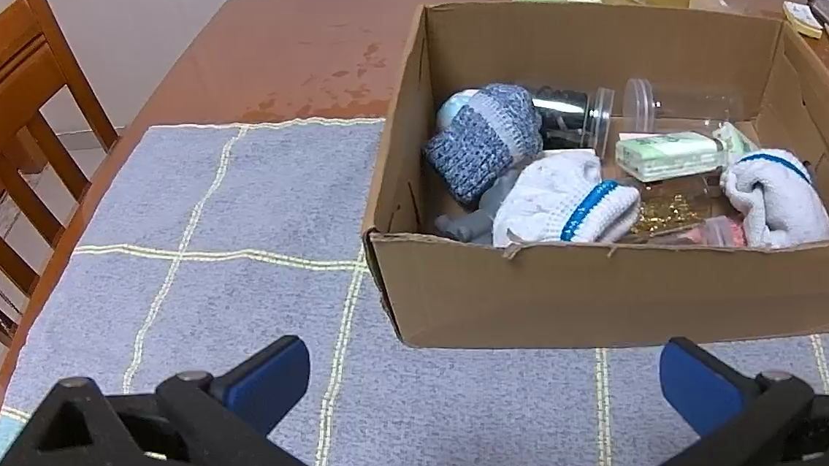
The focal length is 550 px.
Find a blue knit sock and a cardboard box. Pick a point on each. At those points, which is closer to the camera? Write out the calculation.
Blue knit sock: at (492, 128), depth ≈ 33.8 cm
Cardboard box: at (448, 293), depth ≈ 25.8 cm
Compare the depths: 25.8 < 33.8
Closer: cardboard box
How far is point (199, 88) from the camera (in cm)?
50.6
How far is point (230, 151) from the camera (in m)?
0.427
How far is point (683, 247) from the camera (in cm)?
22.1
